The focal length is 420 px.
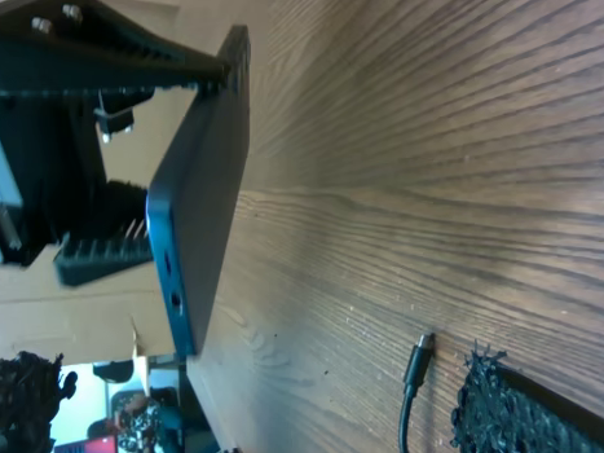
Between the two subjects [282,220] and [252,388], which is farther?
[252,388]

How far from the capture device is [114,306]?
2.765 ft

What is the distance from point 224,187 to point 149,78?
0.165ft

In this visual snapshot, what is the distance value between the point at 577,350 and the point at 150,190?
16.3 centimetres

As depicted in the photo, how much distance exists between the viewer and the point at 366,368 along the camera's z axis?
28.7 centimetres

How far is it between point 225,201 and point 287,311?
0.242 m

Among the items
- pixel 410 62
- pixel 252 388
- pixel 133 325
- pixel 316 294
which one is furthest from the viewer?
pixel 133 325

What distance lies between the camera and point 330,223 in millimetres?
320

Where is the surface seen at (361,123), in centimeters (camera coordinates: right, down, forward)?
(3.8, -6.8, 28.0)

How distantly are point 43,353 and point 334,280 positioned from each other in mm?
772

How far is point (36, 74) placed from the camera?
5.08 inches

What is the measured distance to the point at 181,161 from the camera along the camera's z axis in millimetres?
117

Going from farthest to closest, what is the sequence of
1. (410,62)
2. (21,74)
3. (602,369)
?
(410,62) → (602,369) → (21,74)

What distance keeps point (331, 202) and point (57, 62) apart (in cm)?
21.6

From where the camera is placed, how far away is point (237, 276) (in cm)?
53.3

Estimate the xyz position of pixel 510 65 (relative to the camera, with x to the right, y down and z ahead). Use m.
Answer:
(0.087, -0.068, 0.183)

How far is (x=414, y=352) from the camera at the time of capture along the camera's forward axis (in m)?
0.228

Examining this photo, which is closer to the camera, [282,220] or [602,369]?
[602,369]

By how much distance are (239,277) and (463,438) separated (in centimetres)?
35.2

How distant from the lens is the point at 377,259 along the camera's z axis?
271 mm

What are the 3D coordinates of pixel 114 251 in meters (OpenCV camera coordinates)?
(-0.086, 0.012, 0.184)

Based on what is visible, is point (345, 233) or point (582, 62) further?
point (345, 233)

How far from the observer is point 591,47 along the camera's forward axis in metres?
0.155
